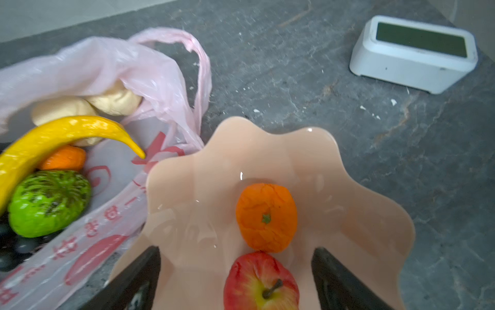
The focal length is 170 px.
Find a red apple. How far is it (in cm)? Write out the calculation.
Position in the image: (261, 281)
Opposite edges: (226, 280), (295, 280)
Span in the image = 295 − 226 = 69 px
Physical span ≈ 5.6 cm
Distance from the camera = focal length × physical span / span in the image = 170 × 5.6 / 69 = 13.8 cm
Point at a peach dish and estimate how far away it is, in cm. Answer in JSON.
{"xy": [361, 214], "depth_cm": 16.6}
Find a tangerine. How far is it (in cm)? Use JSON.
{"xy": [64, 158], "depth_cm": 23.1}
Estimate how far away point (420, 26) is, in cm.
25.3
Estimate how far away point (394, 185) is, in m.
0.221
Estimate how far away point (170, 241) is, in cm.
18.7
